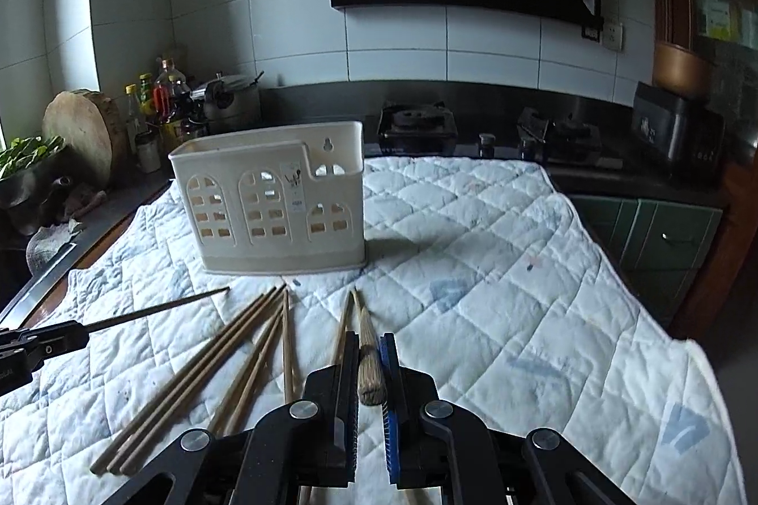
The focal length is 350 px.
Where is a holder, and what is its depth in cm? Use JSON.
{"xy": [275, 205], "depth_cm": 32.3}
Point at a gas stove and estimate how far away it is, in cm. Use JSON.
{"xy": [417, 120], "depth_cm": 84.2}
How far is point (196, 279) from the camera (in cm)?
36.7
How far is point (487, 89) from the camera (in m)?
1.01
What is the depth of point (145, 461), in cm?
18.4
